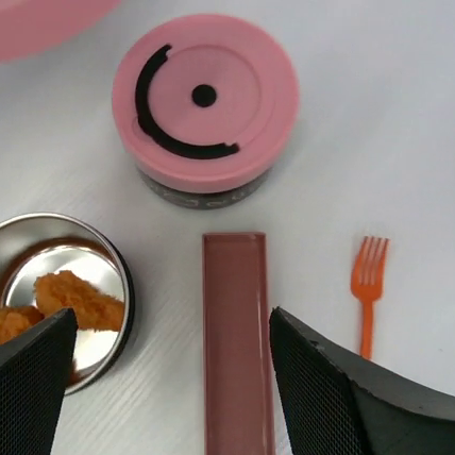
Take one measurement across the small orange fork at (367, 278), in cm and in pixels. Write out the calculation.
Real span ≈ 8.2 cm
Opposite edges: (359, 344), (373, 236)
Span in the image = √((373 − 359)² + (344 − 236)²) = 109 px
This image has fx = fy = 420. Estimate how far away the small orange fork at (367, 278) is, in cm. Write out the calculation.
Depth = focal length × real span / span in the image = 420 × 8.2 / 109 = 31.6 cm
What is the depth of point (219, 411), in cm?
29.5
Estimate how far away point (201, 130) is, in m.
0.267
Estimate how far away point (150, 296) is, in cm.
32.0
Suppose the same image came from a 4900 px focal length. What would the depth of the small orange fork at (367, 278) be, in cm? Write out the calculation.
Depth = focal length × real span / span in the image = 4900 × 8.2 / 109 = 368.6 cm
